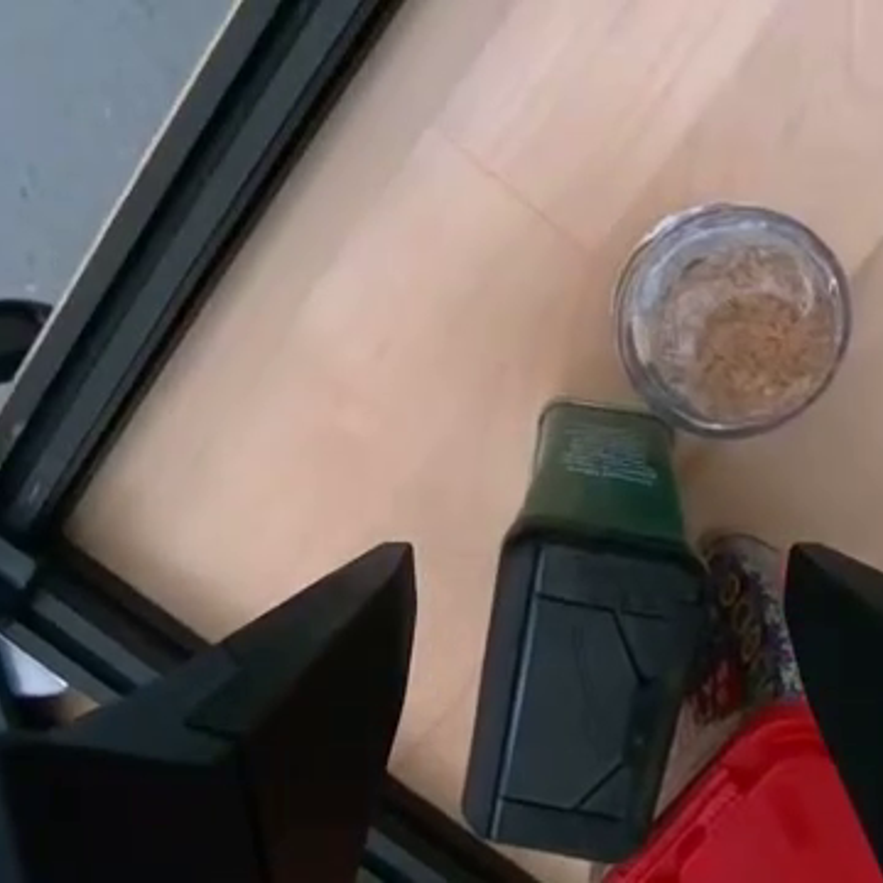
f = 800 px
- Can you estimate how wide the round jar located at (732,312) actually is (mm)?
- approximately 38 mm
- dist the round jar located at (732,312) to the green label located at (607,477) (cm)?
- approximately 4 cm
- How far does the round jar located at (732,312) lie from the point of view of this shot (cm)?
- approximately 12 cm
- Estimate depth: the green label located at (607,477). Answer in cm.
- approximately 14 cm
